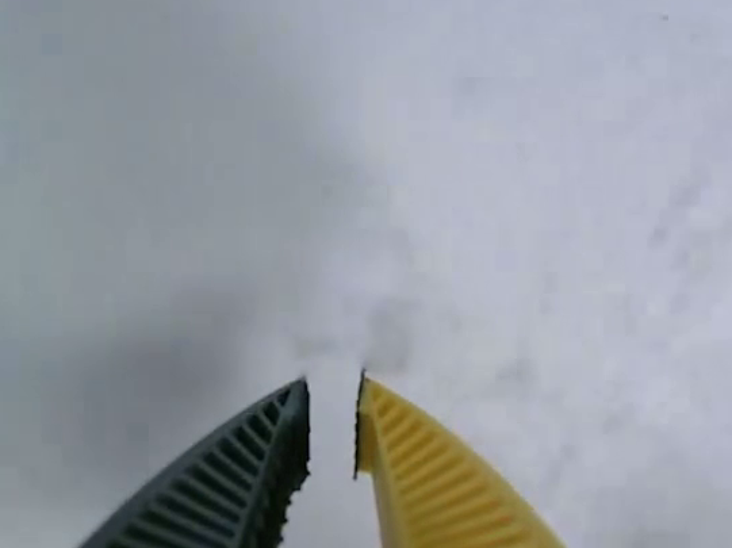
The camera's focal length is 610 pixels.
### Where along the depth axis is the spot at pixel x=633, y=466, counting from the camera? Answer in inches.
6.4 in

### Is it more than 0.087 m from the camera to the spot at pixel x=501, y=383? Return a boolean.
true

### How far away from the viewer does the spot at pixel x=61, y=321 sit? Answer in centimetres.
16.9 cm

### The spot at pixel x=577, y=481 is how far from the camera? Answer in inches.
6.4 in

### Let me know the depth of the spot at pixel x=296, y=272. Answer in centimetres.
16.2 cm

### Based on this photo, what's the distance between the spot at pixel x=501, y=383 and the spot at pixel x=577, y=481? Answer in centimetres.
3.3 cm

